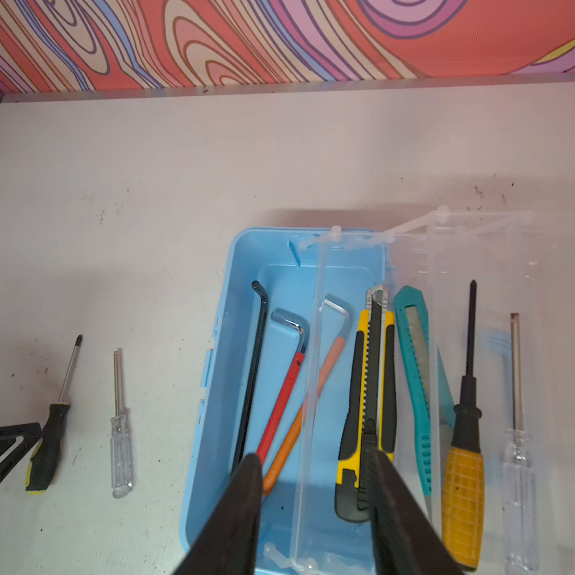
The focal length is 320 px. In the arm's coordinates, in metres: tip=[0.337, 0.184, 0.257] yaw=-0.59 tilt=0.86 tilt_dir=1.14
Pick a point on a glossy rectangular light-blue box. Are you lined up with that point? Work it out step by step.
Glossy rectangular light-blue box: pixel (216, 423)
Going straight down, the gripper lands at: (342, 441)
Offset right in the image: about -0.117 m
Offset up in the image: about 0.013 m
Image right, in the arm's axes = (cos(yaw), sin(yaw)) = (cos(-0.59), sin(-0.59)) = (0.831, -0.556)
Image up, in the arm's axes = (-sin(yaw), cos(yaw)) = (0.556, 0.831)
Move = offset right * image right + offset up * image up = -0.117 * (0.831, -0.556) + 0.013 * (0.556, 0.831) = (-0.090, 0.076) m
Target = tip + move = (0.337, 0.184) + (-0.090, 0.076) = (0.247, 0.260) m
Length of the move = sqrt((-0.090)^2 + 0.076^2) = 0.118 m
Lined up (within 0.02 m)? 0.118 >= 0.02, so no
